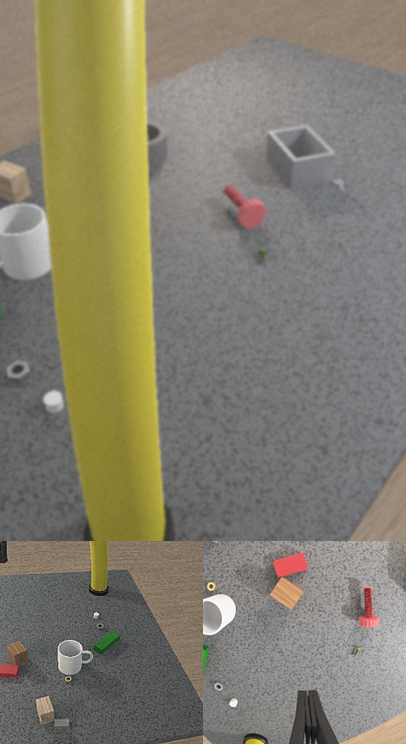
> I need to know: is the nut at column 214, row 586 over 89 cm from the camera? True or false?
False
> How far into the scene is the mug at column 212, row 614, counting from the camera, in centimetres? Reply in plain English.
The mug at column 212, row 614 has a depth from the camera of 44.2 cm.
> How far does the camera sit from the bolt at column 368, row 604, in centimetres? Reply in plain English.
The range from the camera to the bolt at column 368, row 604 is 42.2 cm.
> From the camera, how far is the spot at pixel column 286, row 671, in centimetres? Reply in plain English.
In camera coordinates, the spot at pixel column 286, row 671 has a depth of 51.2 cm.
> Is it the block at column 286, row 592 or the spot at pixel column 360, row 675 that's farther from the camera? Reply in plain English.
Seen from the camera, of the block at column 286, row 592 and the spot at pixel column 360, row 675 the further one is the spot at pixel column 360, row 675.
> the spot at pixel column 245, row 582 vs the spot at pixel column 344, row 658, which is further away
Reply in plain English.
Out of the spot at pixel column 245, row 582 and the spot at pixel column 344, row 658, the one further from the camera is the spot at pixel column 344, row 658.
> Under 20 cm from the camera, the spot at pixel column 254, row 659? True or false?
False
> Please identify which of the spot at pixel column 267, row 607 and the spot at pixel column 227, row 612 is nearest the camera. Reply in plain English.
Weighing the spot at pixel column 267, row 607 against the spot at pixel column 227, row 612 for camera distance, the nearer is the spot at pixel column 227, row 612.
